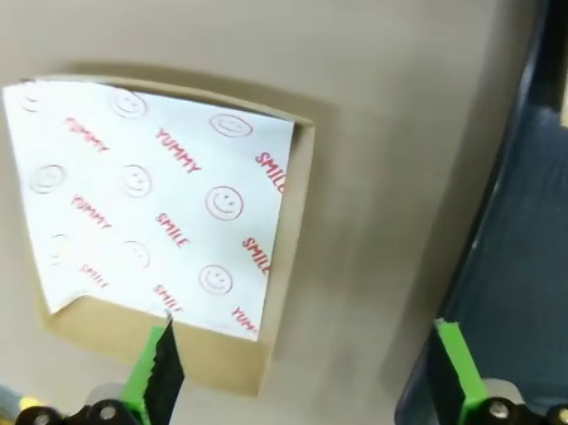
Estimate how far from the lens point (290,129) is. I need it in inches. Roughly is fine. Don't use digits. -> Seven inches
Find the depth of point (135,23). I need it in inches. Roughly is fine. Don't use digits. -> Seven inches
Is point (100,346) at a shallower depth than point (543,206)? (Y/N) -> N
